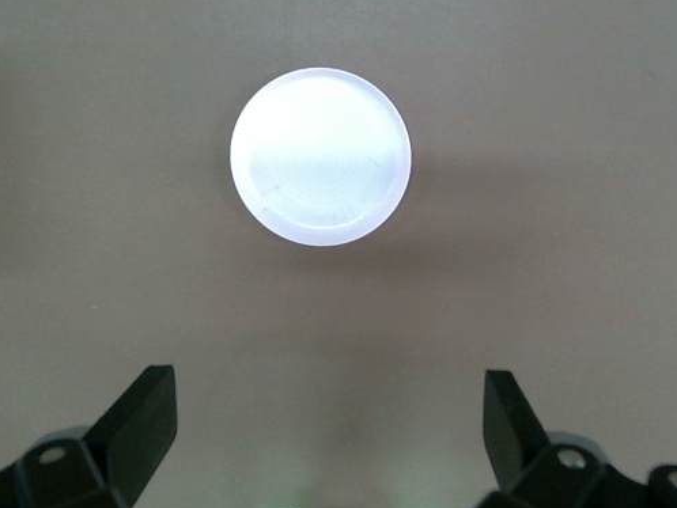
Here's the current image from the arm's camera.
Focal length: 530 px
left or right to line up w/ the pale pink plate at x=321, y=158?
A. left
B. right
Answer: A.
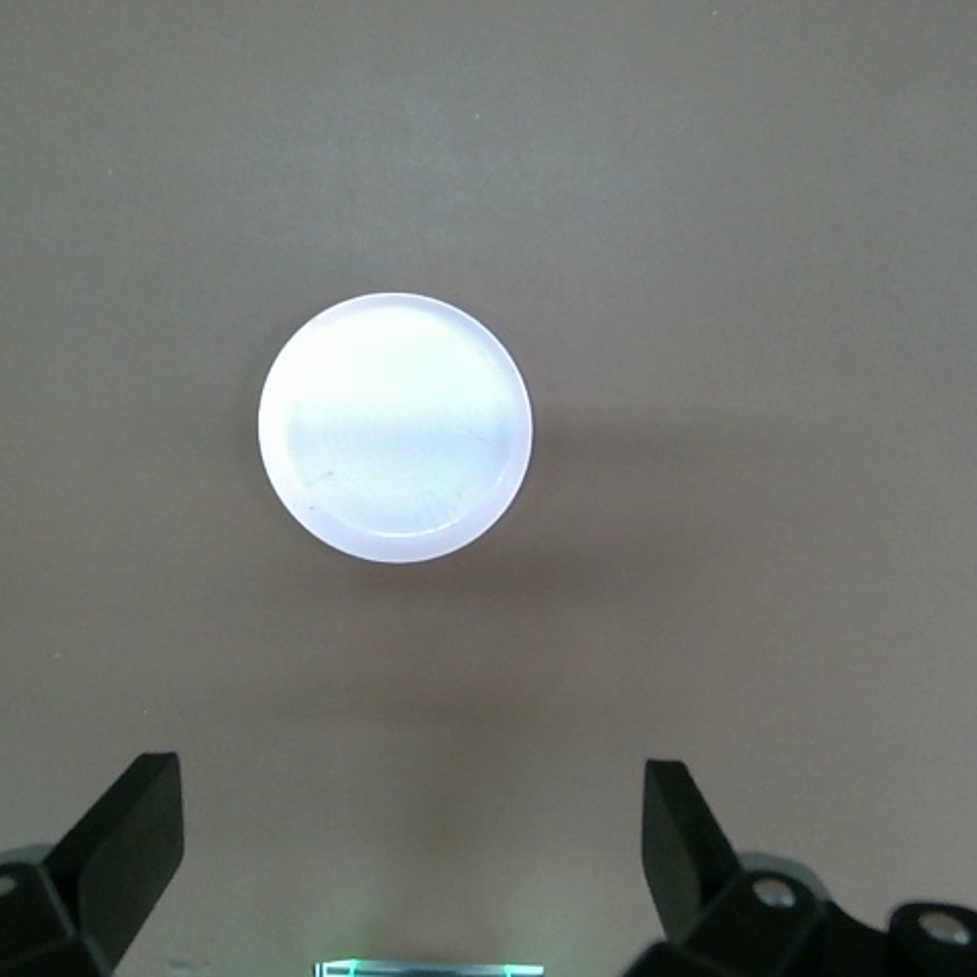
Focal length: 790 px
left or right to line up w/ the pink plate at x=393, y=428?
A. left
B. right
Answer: A.
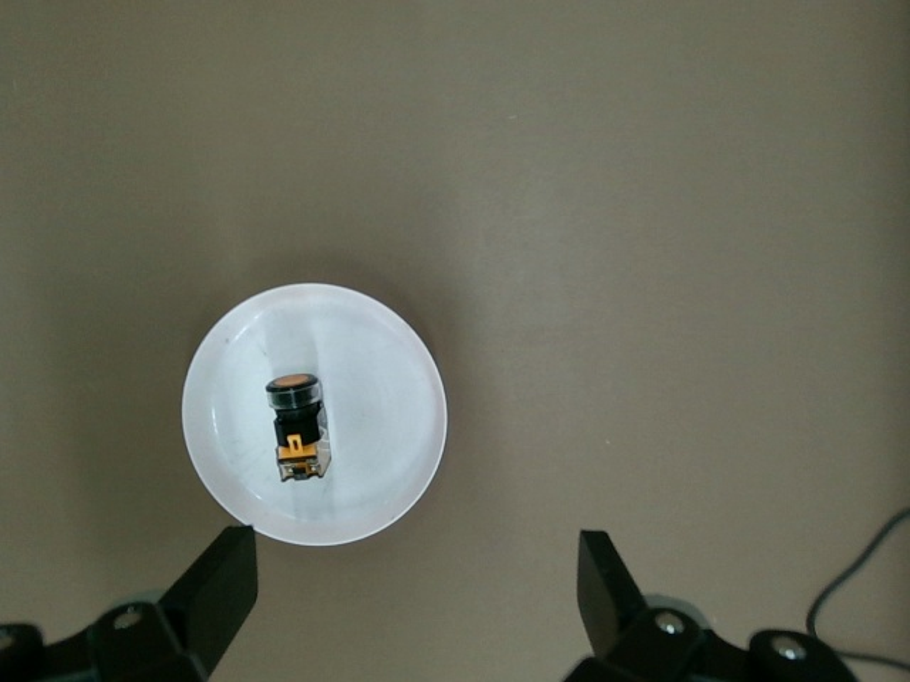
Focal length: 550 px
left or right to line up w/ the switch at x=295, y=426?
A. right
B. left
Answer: B.
